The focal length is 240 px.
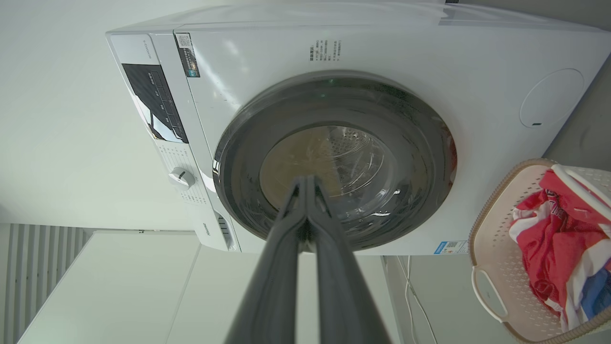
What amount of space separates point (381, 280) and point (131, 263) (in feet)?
4.912

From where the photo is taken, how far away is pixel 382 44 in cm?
35.0

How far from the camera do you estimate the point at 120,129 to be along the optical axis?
1.130 m

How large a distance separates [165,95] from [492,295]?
74.9 centimetres

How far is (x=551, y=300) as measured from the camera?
1.326 ft

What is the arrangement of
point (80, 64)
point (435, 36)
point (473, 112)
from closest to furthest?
1. point (435, 36)
2. point (473, 112)
3. point (80, 64)

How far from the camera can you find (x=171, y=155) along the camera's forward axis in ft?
1.672

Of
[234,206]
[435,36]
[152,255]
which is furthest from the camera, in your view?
[152,255]

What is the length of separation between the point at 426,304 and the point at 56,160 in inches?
81.56

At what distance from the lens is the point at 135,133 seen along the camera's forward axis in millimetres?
1141

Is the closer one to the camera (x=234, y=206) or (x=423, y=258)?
(x=234, y=206)

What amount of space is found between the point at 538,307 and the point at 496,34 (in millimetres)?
515

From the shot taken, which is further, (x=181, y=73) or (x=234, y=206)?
(x=234, y=206)

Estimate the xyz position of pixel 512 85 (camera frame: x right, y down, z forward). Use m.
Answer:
(0.353, -0.138, 0.386)

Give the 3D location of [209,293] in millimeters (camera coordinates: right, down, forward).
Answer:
(-517, 689, 1272)

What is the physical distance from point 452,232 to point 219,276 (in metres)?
1.238

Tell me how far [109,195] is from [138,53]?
1460 mm

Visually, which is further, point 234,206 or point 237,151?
point 234,206

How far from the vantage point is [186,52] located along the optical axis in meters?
0.362

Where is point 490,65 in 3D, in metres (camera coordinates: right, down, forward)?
(0.298, -0.163, 0.367)

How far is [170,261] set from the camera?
142.5 cm

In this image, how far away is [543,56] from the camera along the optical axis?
0.357 meters

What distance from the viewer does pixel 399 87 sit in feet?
1.148
